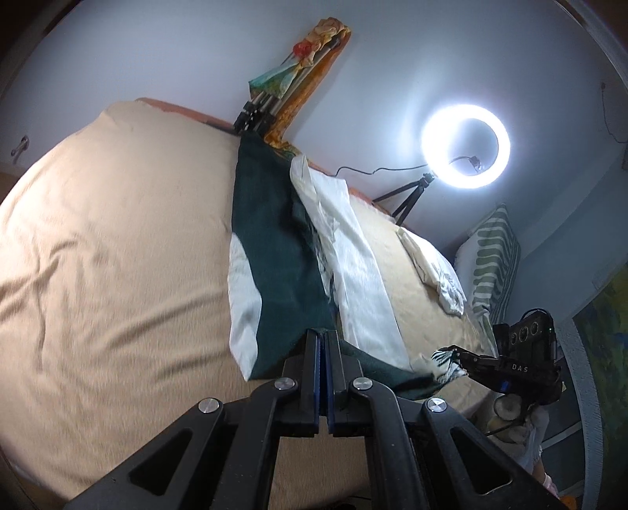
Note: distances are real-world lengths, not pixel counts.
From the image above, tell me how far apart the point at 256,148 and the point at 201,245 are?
27.0cm

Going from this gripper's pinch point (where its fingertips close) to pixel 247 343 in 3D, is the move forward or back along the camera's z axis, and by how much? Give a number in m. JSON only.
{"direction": "forward", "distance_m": 0.062}

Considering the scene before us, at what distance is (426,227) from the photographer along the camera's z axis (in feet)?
2.958

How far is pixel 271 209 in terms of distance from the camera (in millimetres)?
332

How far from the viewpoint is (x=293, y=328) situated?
0.228 meters

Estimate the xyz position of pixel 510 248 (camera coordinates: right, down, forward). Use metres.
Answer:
(0.995, -0.118, 0.937)

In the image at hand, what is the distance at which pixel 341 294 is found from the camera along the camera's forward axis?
30.0 cm

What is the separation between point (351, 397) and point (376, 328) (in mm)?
246

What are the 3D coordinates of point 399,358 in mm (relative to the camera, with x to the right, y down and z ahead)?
(112, 119, 298)

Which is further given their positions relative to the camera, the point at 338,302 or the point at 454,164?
the point at 454,164

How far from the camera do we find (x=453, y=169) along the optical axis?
0.591 m

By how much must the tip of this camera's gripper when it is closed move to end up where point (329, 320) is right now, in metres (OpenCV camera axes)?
(0.013, 0.019, 0.128)

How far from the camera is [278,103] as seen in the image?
1.359 feet

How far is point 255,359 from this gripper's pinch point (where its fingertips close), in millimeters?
86

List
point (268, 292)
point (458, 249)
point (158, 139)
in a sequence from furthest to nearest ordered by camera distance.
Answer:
point (458, 249)
point (158, 139)
point (268, 292)

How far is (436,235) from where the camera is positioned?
3.122 feet

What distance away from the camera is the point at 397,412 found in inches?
2.43

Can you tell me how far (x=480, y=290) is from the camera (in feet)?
2.836

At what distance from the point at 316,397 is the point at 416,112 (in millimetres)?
703

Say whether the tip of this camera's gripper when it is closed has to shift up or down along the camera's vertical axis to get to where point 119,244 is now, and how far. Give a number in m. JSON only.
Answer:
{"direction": "up", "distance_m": 0.059}

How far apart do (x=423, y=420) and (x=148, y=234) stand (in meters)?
0.245

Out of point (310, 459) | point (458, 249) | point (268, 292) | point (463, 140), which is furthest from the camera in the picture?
point (458, 249)

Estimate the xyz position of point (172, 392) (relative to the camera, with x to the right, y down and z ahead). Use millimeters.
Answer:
(-100, 84, 129)

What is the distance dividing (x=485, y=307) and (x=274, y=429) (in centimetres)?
105.6

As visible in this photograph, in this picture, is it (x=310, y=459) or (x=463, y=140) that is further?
(x=463, y=140)

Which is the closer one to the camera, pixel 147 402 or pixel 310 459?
pixel 147 402

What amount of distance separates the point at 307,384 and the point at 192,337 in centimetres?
12.6
